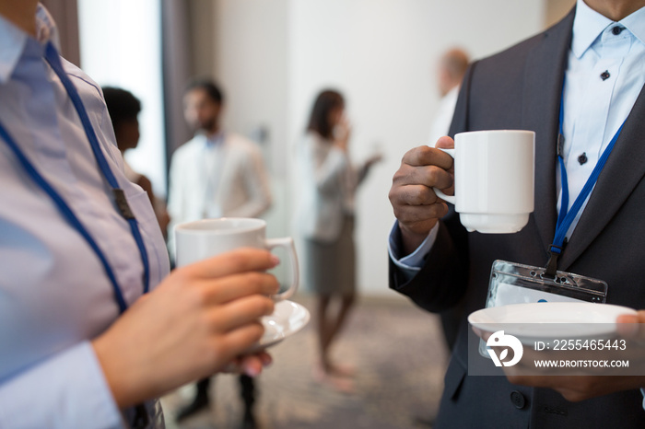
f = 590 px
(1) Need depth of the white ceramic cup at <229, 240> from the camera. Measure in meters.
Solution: Around 0.447 meters.
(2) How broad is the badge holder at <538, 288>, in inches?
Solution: Somewhere near 4.2 inches.
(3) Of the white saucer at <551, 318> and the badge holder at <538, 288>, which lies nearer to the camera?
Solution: The white saucer is the nearer one.
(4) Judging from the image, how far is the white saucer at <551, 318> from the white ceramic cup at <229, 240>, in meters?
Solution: My estimate is 0.289 meters.
